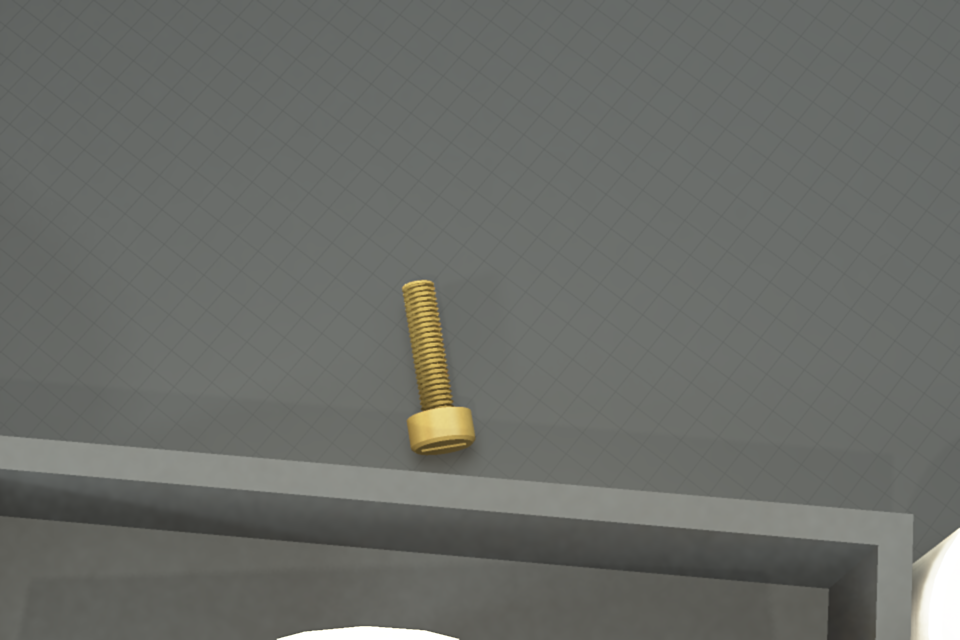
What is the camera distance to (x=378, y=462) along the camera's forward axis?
0.538 m

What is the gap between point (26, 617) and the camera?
52.3cm

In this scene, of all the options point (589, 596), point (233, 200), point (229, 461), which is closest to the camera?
point (229, 461)

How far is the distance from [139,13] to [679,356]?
203 mm

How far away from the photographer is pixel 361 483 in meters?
0.460

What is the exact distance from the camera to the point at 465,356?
0.548 m

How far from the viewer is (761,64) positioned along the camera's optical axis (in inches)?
22.61

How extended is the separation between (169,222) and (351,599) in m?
0.130

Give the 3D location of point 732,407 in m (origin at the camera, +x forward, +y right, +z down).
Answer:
(0.542, 0.075, 0.026)

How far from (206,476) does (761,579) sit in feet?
0.534

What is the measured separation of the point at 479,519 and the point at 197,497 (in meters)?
0.074

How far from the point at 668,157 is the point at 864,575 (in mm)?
156

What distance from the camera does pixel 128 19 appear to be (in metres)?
0.581

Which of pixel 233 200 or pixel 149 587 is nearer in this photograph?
pixel 149 587

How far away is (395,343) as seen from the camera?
1.801ft

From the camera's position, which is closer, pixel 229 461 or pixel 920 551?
pixel 229 461

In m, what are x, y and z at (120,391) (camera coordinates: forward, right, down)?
(0.546, -0.107, 0.021)

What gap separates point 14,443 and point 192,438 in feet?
0.275

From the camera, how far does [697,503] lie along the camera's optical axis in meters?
0.458

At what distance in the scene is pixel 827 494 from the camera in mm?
534

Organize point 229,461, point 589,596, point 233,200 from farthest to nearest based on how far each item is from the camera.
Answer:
point 233,200, point 589,596, point 229,461

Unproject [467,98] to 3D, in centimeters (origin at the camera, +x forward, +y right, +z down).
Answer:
(57.2, -0.4, -6.9)
